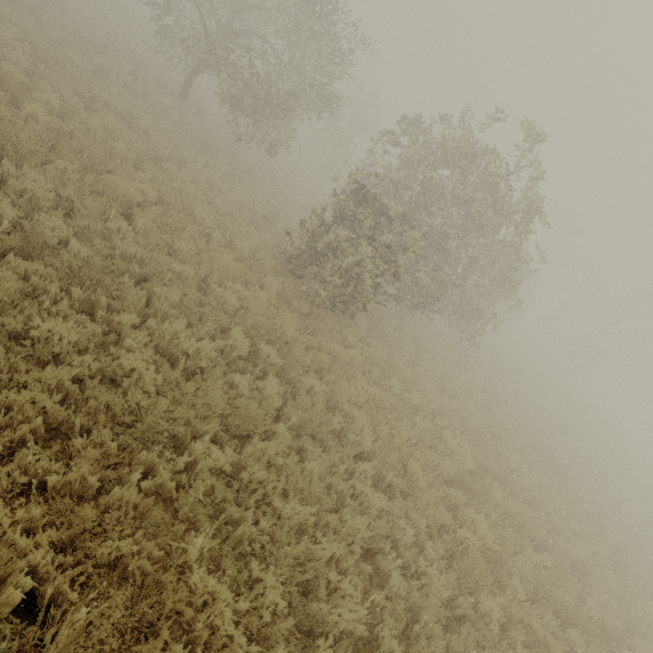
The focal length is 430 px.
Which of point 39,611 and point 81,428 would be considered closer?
point 39,611

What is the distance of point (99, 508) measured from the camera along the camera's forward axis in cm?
416

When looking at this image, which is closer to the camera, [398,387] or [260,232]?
[398,387]

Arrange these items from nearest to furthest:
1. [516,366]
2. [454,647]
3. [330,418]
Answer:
[454,647]
[330,418]
[516,366]

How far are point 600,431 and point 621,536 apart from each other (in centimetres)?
1712

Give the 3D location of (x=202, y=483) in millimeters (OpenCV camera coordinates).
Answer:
(-1453, 1869, 4977)

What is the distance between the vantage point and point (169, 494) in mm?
4989

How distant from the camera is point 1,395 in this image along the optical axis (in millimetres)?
4377

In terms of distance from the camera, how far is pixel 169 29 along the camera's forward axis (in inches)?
961

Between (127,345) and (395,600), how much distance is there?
540cm

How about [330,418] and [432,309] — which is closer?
[330,418]

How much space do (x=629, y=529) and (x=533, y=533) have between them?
8.18m

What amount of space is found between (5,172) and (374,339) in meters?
8.84

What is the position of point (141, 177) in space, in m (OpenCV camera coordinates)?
(-4.71, -3.78, 11.48)

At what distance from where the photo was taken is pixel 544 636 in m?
7.01

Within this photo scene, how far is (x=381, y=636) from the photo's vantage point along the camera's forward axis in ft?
15.5

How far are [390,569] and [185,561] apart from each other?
3.06 metres

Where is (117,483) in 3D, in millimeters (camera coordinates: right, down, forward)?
(-2348, 1786, 4796)

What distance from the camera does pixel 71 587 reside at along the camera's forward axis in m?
3.75

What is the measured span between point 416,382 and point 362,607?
7.90 meters

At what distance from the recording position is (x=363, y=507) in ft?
21.7

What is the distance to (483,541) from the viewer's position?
773cm

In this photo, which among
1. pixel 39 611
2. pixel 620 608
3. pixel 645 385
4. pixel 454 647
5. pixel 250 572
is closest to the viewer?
pixel 39 611
